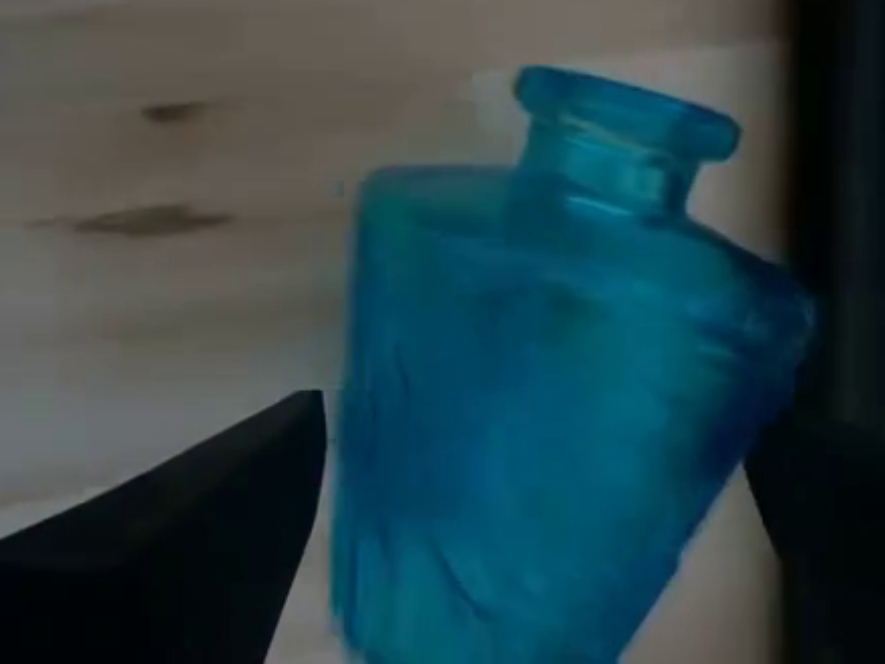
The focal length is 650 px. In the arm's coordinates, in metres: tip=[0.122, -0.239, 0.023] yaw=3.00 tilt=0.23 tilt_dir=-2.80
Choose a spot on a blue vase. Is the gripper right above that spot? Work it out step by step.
Blue vase: pixel (556, 375)
Spot straight below the gripper: (541, 414)
Error right in the image: about 0.000 m
Error up in the image: about 0.010 m
Image right, in the arm's axes = (cos(yaw), sin(yaw)) = (cos(3.00), sin(3.00)) = (-0.990, 0.141)
Image up, in the arm's axes = (-sin(yaw), cos(yaw)) = (-0.141, -0.990)
Move = error right * image right + error up * image up = 0.000 * (-0.990, 0.141) + 0.010 * (-0.141, -0.990) = (-0.001, -0.010) m
Goal = tip + move = (0.122, -0.239) + (-0.001, -0.010) = (0.121, -0.249) m
Length of the move = sqrt((-0.001)^2 + (-0.010)^2) = 0.010 m
Lined up (within 0.02 m)? 0.010 < 0.02, so yes
